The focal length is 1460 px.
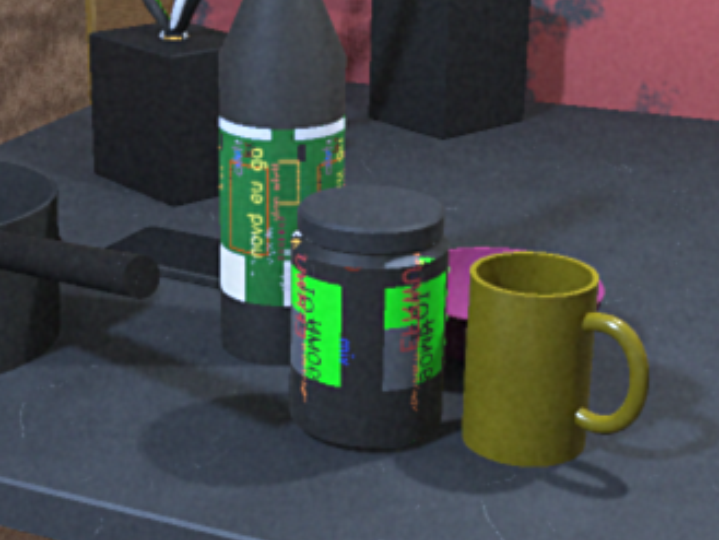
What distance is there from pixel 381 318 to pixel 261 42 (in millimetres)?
184

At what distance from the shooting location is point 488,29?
1384 mm

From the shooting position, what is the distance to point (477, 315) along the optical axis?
77.3 centimetres

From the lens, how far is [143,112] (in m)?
1.180

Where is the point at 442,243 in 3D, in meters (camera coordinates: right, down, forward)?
(0.044, -0.014, 0.779)

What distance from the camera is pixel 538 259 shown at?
2.658ft

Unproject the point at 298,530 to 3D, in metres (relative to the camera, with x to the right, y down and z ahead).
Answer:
(-0.030, 0.127, 0.715)

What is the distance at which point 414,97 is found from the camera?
1.401 meters

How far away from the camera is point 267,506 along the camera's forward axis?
0.736 metres

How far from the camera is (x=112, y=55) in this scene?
1196mm

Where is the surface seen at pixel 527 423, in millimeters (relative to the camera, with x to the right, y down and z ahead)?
(88, 80, 775)

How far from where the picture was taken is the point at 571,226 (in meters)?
1.157

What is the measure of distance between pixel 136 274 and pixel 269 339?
19.2 cm

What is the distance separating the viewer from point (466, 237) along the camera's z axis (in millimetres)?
1127
